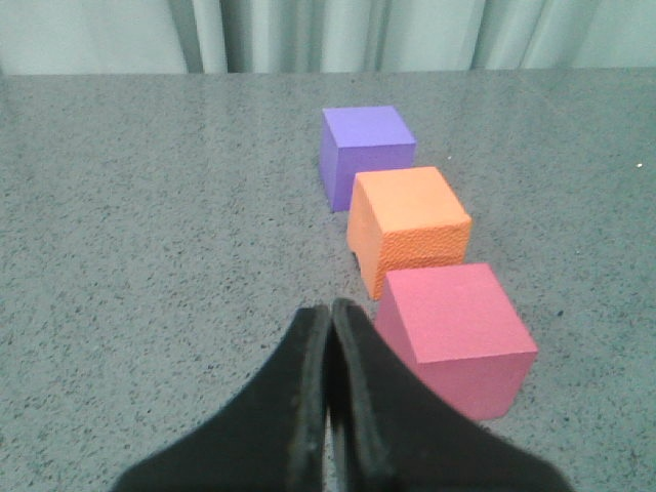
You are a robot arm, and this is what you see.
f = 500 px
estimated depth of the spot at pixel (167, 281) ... 33 cm.
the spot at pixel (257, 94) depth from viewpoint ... 56 cm.
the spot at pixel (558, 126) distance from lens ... 54 cm.
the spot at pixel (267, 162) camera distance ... 45 cm.
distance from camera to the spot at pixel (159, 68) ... 58 cm.
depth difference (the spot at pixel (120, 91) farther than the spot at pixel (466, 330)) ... 30 cm.
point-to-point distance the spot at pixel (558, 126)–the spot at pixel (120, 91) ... 47 cm.
